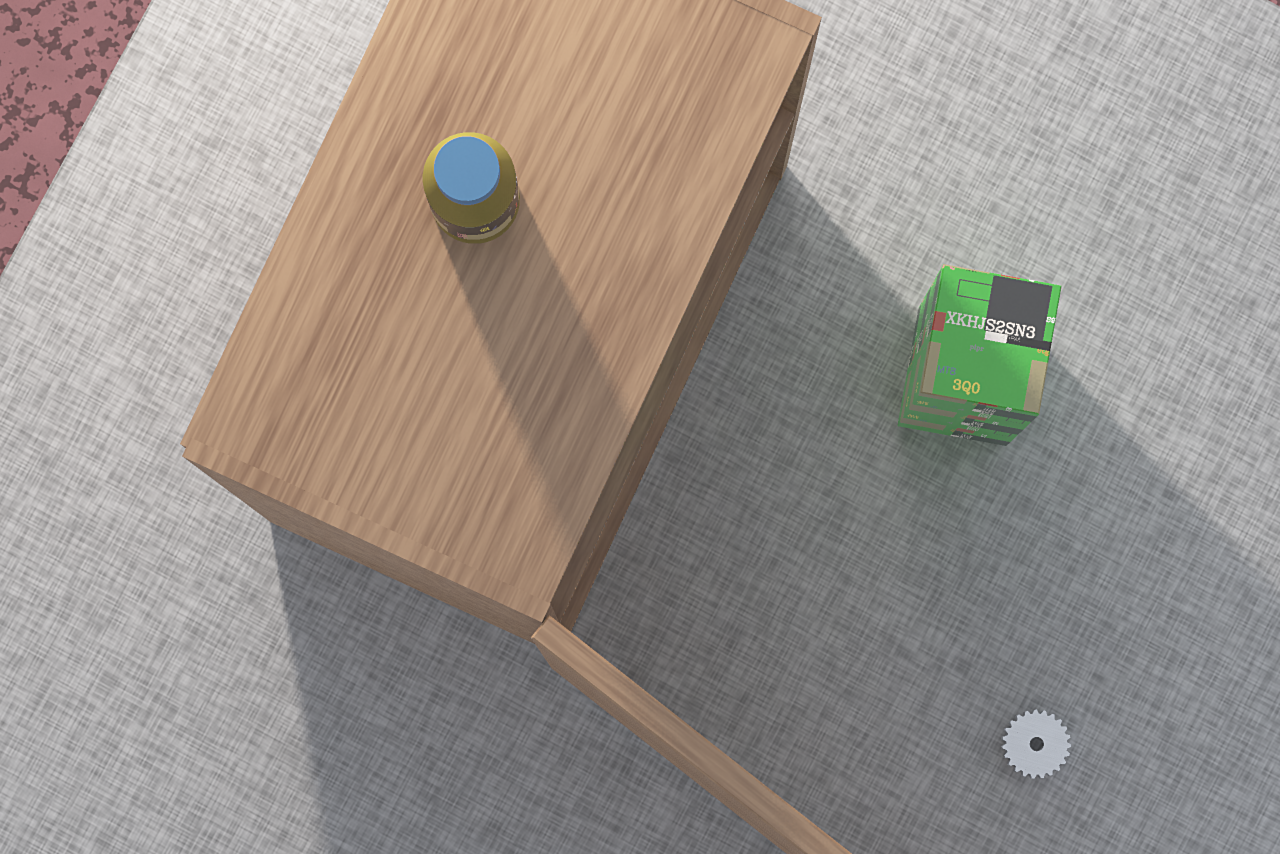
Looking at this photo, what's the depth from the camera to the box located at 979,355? roughly 2.23 metres
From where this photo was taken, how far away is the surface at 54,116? roughly 3.18 metres
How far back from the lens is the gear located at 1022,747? roughly 2.39 metres
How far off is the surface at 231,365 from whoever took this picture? roughly 1.96 metres
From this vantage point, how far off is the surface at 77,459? roughly 2.42 metres
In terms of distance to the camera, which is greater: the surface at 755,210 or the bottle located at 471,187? the surface at 755,210
